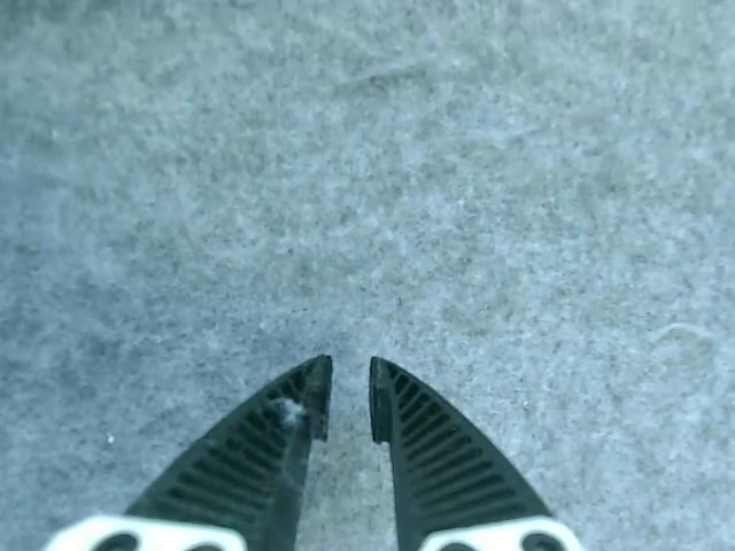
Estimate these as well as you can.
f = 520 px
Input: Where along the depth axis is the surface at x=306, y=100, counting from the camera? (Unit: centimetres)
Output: 16.5
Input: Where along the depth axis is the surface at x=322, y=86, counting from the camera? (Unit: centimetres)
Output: 16.7
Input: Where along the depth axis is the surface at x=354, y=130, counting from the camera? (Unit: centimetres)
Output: 16.7
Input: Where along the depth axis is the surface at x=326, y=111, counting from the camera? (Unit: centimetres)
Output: 16.6
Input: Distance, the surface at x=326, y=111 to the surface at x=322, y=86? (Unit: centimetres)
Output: 0.9
